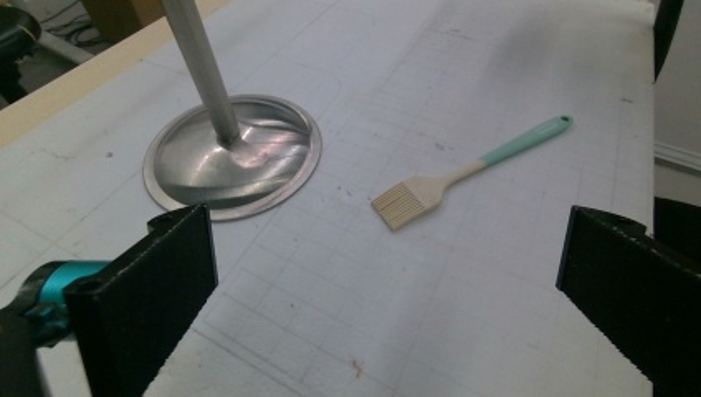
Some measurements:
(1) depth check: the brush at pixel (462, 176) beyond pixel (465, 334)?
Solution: Yes.
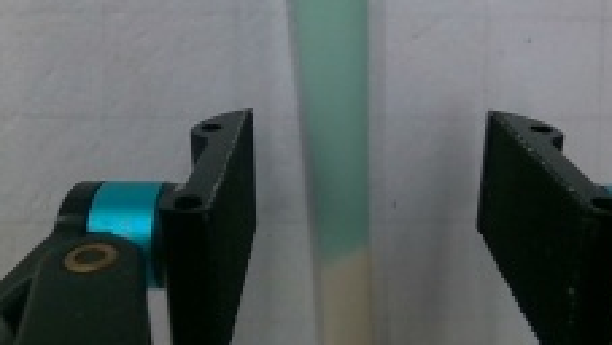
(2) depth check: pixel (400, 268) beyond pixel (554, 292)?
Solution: Yes.
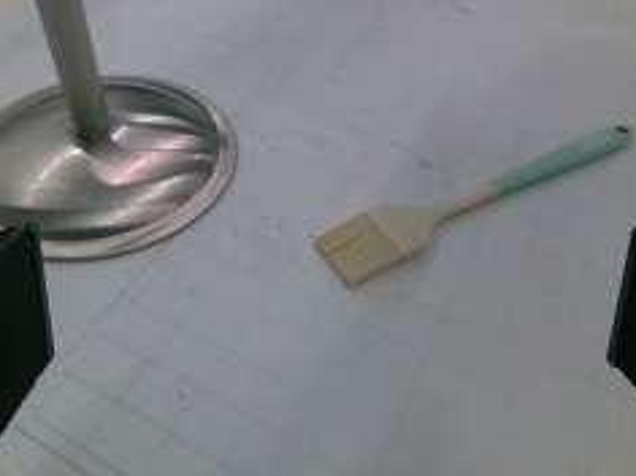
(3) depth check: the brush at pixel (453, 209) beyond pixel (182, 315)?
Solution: Yes.
